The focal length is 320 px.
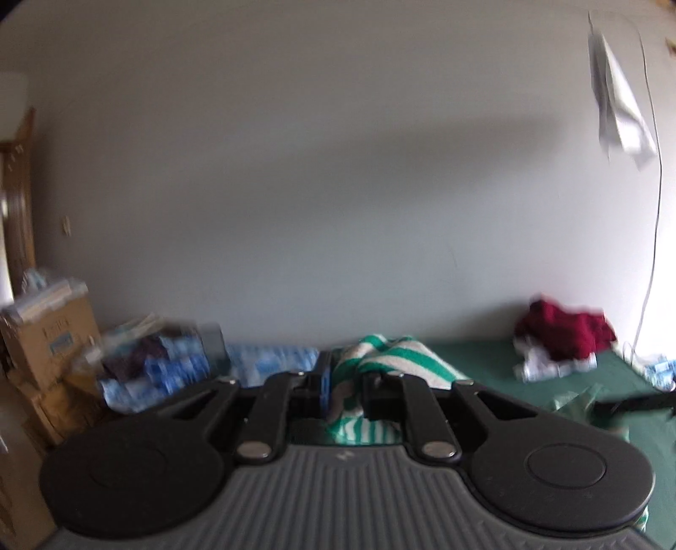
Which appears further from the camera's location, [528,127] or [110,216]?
[110,216]

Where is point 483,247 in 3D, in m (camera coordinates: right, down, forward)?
(0.381, -0.096, 0.792)

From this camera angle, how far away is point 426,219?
0.80 m

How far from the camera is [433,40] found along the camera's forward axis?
0.64 metres

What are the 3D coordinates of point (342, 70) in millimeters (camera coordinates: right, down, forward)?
(-2, -579, 713)

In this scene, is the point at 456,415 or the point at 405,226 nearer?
the point at 456,415

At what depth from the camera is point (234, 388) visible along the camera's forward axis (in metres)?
0.09

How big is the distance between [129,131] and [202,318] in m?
0.77

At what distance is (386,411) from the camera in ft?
0.31

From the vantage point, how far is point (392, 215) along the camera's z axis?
817 mm

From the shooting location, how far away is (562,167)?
2.217 feet

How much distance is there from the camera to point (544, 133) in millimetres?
659

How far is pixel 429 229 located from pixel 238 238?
558mm

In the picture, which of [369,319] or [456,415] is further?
[369,319]

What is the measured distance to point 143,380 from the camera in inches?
27.18

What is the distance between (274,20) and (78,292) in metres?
1.15

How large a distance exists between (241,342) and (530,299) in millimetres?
927

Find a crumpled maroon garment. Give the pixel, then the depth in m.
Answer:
[566,334], 0.626 m
